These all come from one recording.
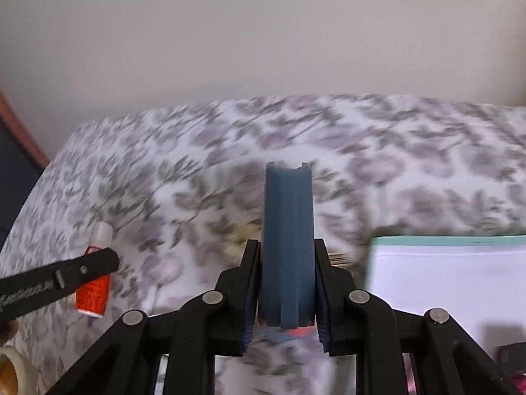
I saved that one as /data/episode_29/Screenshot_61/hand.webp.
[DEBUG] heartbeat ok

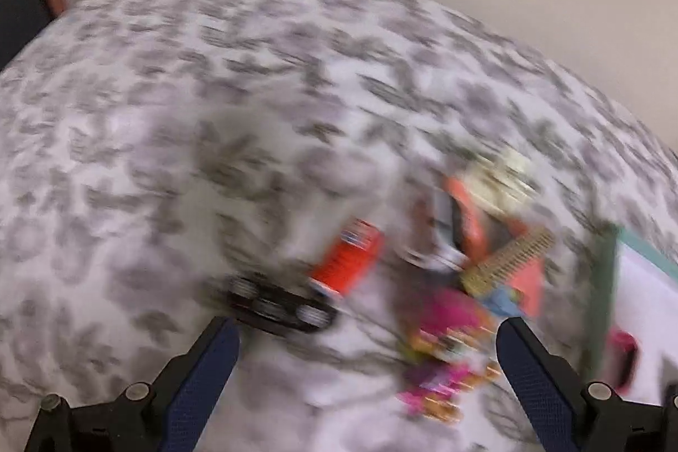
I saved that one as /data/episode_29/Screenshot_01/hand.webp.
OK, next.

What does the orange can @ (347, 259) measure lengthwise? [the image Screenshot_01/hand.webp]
5 cm
